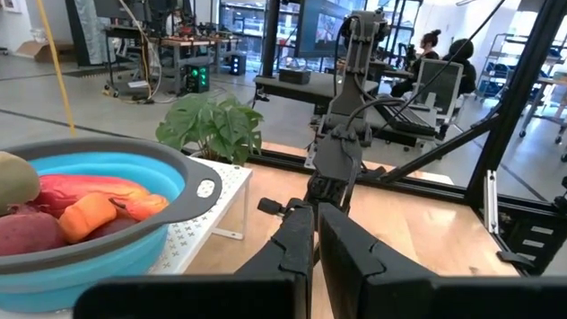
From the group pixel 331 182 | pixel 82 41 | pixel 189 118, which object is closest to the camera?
pixel 331 182

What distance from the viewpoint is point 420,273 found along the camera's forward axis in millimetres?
58

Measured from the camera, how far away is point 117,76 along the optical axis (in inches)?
184.15

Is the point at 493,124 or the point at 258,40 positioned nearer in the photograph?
the point at 493,124

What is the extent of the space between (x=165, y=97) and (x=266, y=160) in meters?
4.20

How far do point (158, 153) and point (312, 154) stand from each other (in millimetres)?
613

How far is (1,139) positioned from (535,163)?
229.47 inches

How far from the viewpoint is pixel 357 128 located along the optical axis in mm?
454

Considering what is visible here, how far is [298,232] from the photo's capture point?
0.259 ft

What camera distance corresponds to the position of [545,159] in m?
3.79

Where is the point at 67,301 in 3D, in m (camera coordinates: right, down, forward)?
(-0.153, 0.100, 0.204)

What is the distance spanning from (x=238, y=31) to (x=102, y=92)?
8.576ft

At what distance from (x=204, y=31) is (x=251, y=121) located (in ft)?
17.81

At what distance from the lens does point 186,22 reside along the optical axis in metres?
4.93

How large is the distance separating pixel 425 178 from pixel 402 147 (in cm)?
32.5

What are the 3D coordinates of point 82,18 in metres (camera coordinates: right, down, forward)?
(-3.392, -2.383, 4.914)

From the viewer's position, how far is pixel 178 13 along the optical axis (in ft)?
15.80

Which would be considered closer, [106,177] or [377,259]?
[377,259]

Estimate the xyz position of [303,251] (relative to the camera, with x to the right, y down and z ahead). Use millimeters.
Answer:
(5, 22, 69)

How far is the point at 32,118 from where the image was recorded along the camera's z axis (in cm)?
315.4

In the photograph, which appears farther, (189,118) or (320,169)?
(189,118)

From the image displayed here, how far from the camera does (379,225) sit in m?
0.62

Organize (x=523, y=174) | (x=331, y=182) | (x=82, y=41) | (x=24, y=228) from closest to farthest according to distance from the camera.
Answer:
1. (x=24, y=228)
2. (x=331, y=182)
3. (x=523, y=174)
4. (x=82, y=41)
